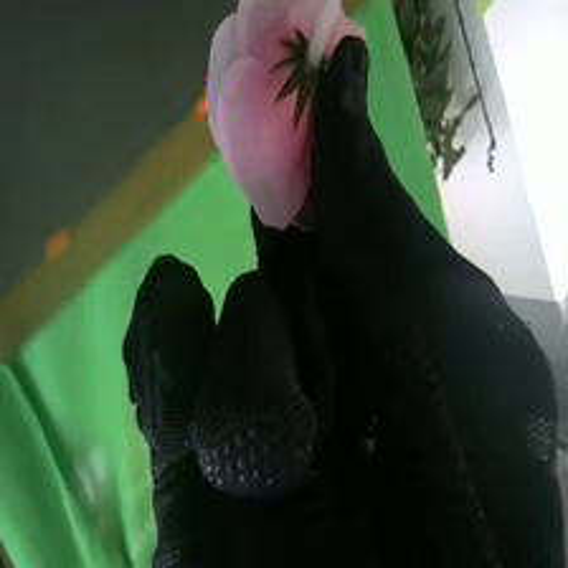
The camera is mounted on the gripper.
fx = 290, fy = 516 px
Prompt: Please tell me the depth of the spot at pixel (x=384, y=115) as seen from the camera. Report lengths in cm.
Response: 118.6

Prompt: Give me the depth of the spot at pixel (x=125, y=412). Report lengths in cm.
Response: 116.0

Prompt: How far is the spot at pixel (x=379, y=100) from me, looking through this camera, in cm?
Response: 118.0

